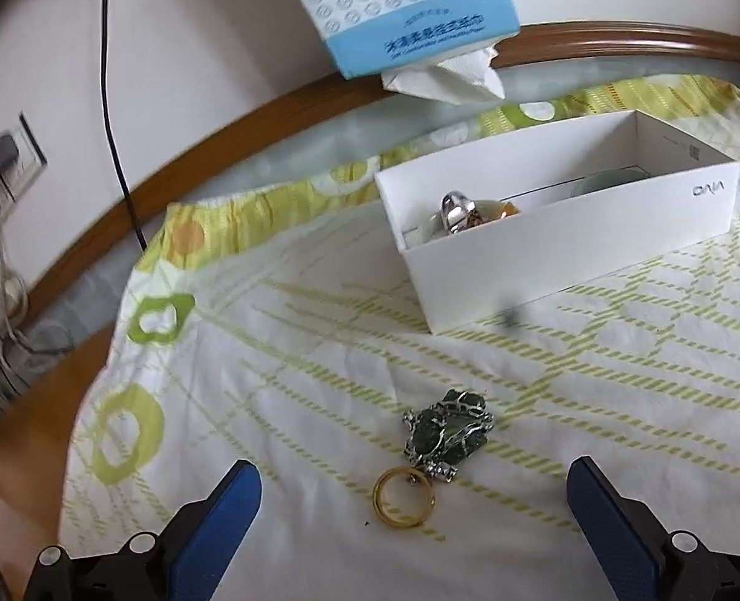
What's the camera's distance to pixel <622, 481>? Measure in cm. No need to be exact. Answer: Roughly 9 cm from the viewpoint.
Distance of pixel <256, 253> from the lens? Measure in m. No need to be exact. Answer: Roughly 0.30 m.
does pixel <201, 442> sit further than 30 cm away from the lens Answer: No.
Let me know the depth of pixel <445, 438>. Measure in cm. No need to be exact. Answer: Its depth is about 12 cm.
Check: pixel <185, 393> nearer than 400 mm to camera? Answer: Yes.
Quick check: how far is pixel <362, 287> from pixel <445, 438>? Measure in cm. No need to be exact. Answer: Roughly 11 cm in a straight line.
